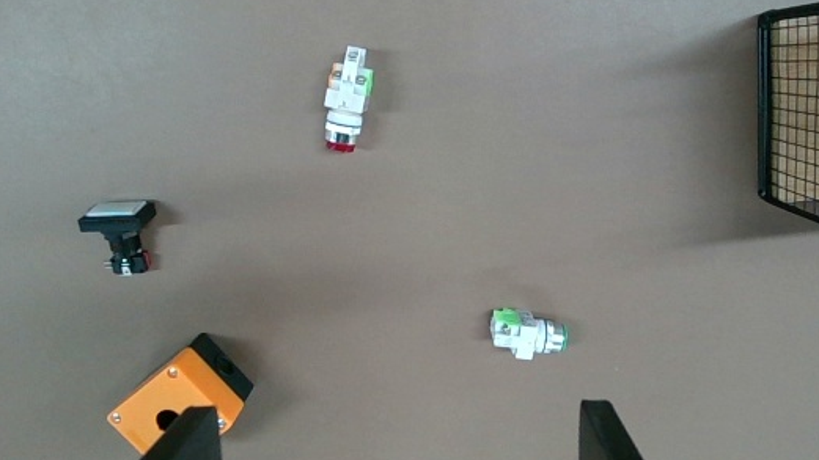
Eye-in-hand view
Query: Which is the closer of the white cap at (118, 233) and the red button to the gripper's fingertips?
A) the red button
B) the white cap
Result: A)
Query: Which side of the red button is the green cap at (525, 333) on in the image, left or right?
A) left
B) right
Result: B)
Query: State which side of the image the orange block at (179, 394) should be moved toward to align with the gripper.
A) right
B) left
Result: A)
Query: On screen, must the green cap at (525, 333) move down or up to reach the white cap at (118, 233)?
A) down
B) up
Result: B)
